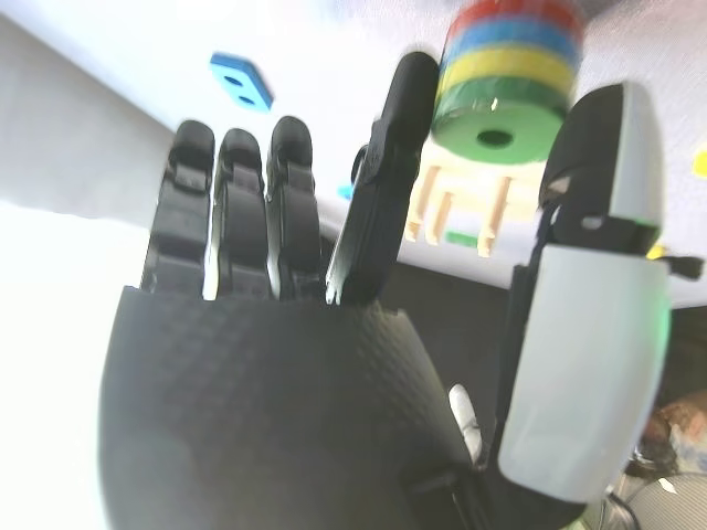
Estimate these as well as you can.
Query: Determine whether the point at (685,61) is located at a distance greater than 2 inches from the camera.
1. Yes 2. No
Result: 1.
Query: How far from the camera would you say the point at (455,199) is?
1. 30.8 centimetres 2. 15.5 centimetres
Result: 1.
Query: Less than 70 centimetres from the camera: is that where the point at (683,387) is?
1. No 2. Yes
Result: 1.
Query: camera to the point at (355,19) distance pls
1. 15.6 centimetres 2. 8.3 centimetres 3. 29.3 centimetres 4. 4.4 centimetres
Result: 1.
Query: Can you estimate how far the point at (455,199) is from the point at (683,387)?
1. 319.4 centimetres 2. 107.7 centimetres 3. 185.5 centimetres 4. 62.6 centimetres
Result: 3.
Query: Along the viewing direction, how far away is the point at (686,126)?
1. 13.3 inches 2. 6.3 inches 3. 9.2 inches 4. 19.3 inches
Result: 2.
